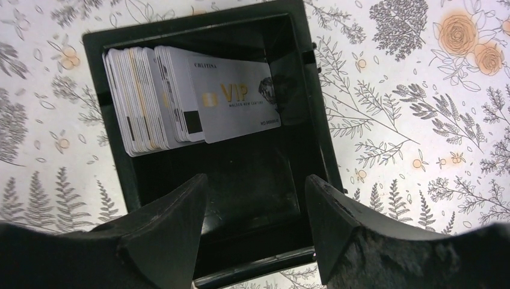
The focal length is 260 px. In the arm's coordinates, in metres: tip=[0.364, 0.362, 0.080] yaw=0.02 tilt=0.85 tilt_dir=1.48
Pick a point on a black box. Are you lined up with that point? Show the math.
Black box: pixel (257, 165)
Going straight down, the gripper lands at: (246, 166)
Error right in the picture ~ 0.009 m
Error up in the picture ~ 0.001 m
Picture right, in the arm's axes = (cos(yaw), sin(yaw)) = (cos(0.02), sin(0.02)) = (1.000, 0.020)
Picture up, in the arm's axes = (-sin(yaw), cos(yaw)) = (-0.020, 1.000)
Move = error right * picture right + error up * picture up = 0.009 * (1.000, 0.020) + 0.001 * (-0.020, 1.000) = (0.009, 0.001) m
New position = tip + move = (0.364, 0.362) + (0.009, 0.001) = (0.373, 0.363) m
Distance to move = sqrt(0.009**2 + 0.001**2) = 0.009 m
Lined up (within 0.02 m)? 0.009 < 0.02, so yes
